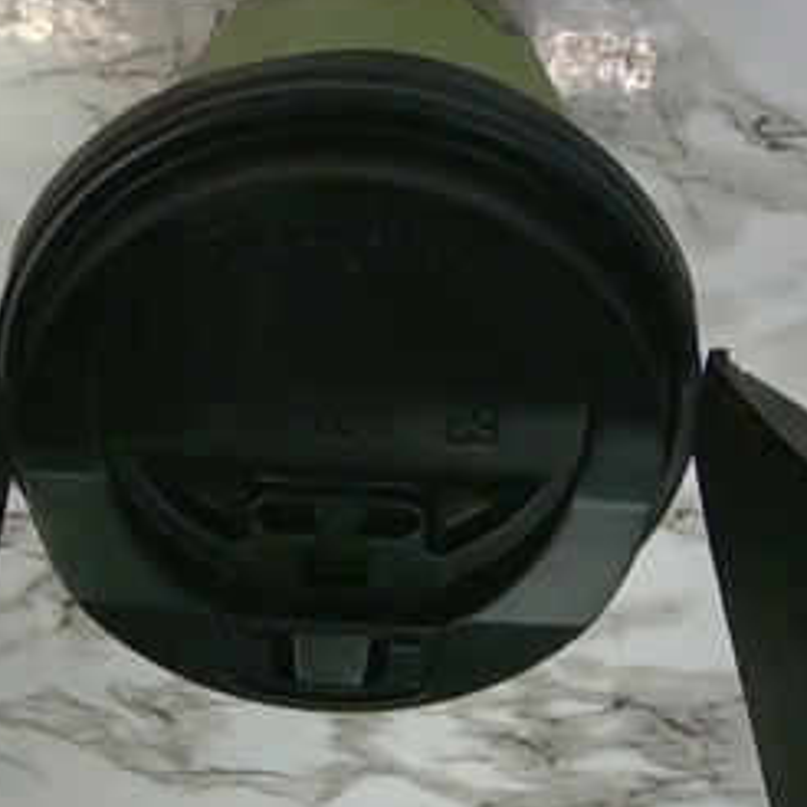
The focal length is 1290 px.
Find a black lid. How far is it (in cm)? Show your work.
Location: (346, 369)
Opposite edges: (86, 612), (598, 146)
Span in the image = √((598 - 86)² + (612 - 146)²) = 692 px
Physical span ≈ 8.6 cm
Depth = focal length · physical span / span in the image = 1290 · 8.6 / 692 = 16.0 cm
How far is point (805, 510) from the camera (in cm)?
10.9
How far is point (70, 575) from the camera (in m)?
0.160
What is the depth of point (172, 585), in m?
0.160
